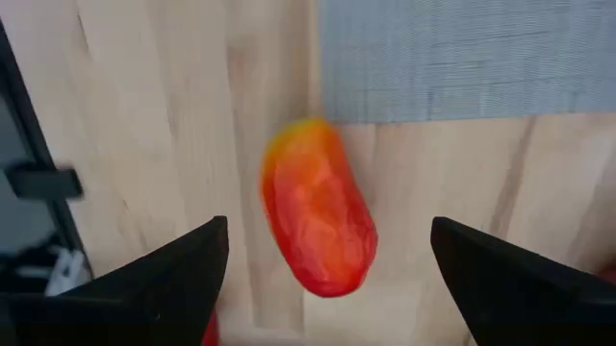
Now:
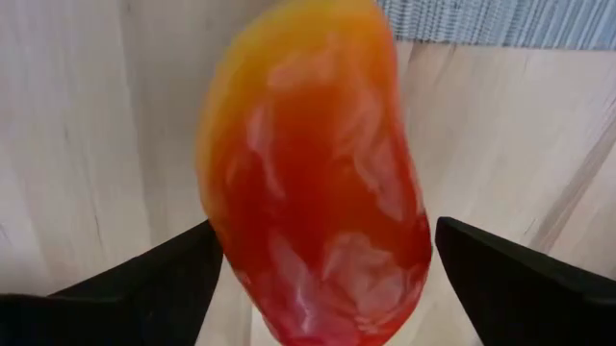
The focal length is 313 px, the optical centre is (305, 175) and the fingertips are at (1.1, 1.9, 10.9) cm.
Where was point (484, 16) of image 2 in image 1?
[412, 107]
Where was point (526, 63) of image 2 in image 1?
[446, 128]
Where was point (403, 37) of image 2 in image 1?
[369, 122]
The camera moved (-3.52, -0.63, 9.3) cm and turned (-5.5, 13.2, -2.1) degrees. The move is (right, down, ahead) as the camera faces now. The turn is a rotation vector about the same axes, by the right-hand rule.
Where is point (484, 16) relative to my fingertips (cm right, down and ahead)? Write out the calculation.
Same point in image 1: (412, 107)
Lens distortion: small
With the camera's turn undone = (412, 107) rotated by (5.5, -13.2, 2.1) degrees = (341, 82)
Disparity in x = 341 - 484 = -143 px
Pixels from centre = 341 - 305 = 36 px
Depth = (focal length · move right - pixels from centre · move ahead) / disparity = (313 · (-3.52) - 36 · 9.3) / (-143) = (-1101.76 - 334.8) / (-143) = -1436.56 / (-143) = 10.0 cm
Right of the camera = (x - centre x) · depth / focal length = (484 - 305) · 10.0 / 313 = 5.7 cm
Down from the camera = (y - centre y) · depth / focal length = (16 - 175) · 10.0 / 313 = -5.1 cm
Offset = (right, down, depth) - fingertips = (5.7, -5.1, 10.0) - (1.1, 1.9, 10.9) = (4.6, -7.0, -0.9) cm
Between the fingers? no
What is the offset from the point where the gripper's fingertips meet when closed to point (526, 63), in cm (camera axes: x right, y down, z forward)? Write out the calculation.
Same point in image 1: (446, 128)
Lens distortion: small
With the camera's turn undone = (446, 128) rotated by (5.5, -13.2, 2.1) degrees = (370, 105)
Disparity in x = 370 - 526 = -156 px
Pixels from centre = 370 - 305 = 65 px
Depth = (focal length · move right - pixels from centre · move ahead) / disparity = (313 · (-3.52) - 65 · 9.3) / (-156) = (-1101.76 - 604.5) / (-156) = -1706.26 / (-156) = 10.9 cm
Right of the camera = (x - centre x) · depth / focal length = (526 - 305) · 10.9 / 313 = 7.7 cm
Down from the camera = (y - centre y) · depth / focal length = (63 - 175) · 10.9 / 313 = -3.9 cm
Offset = (right, down, depth) - fingertips = (7.7, -3.9, 10.9) - (1.1, 1.9, 10.9) = (6.6, -5.8, 0.0) cm
Between the fingers? no
